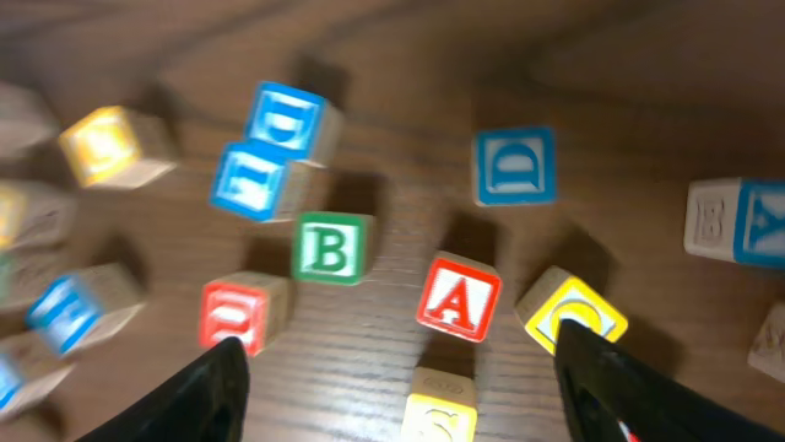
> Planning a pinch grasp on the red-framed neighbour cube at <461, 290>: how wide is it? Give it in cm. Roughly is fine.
3cm.
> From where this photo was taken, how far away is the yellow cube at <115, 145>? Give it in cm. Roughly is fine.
19cm.
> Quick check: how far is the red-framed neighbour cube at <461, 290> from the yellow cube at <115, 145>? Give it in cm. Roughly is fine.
18cm.
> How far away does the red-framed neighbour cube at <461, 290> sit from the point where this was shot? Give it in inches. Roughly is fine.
7in.
